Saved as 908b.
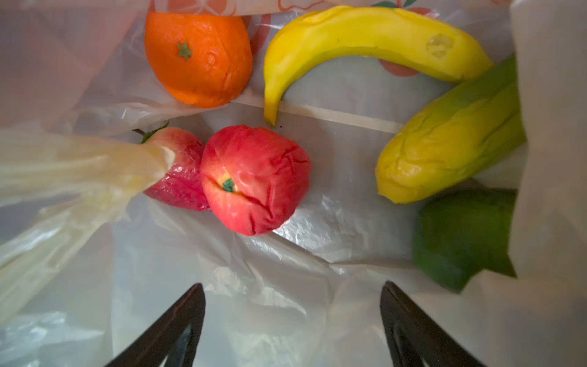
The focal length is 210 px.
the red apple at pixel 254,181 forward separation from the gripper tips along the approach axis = 4.4 centimeters.
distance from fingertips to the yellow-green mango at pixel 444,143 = 11.5 centimeters.
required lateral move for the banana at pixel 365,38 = Right.
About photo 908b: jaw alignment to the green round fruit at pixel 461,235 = Right by 9.7 centimeters; up by 0.9 centimeters.
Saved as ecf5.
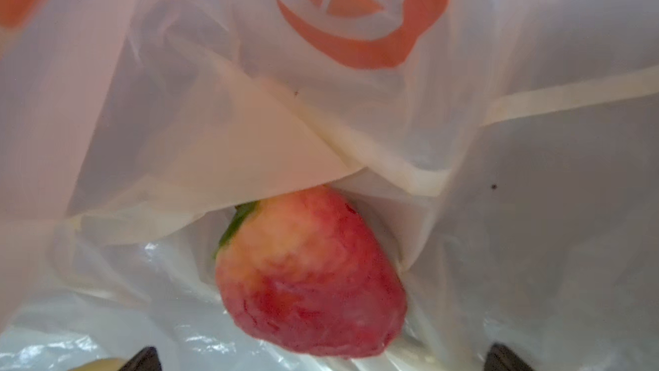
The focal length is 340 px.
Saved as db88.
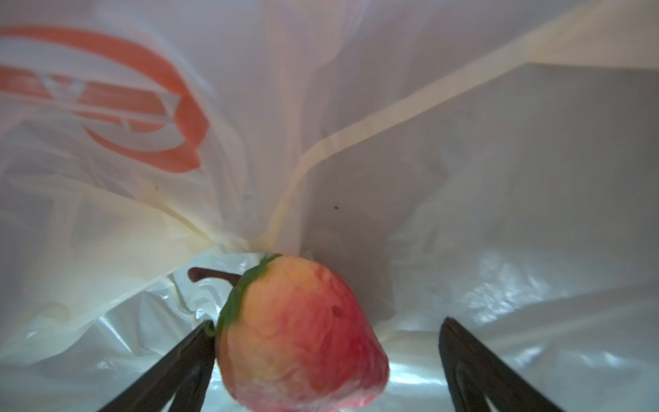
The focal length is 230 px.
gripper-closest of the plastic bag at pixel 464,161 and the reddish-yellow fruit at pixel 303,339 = The reddish-yellow fruit.
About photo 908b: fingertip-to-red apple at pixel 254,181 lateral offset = Left by 1.9 centimeters.
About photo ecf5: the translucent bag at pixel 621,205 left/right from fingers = Right by 10.5 centimeters.
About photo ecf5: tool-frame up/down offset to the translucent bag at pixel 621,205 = Up by 2.7 centimeters.
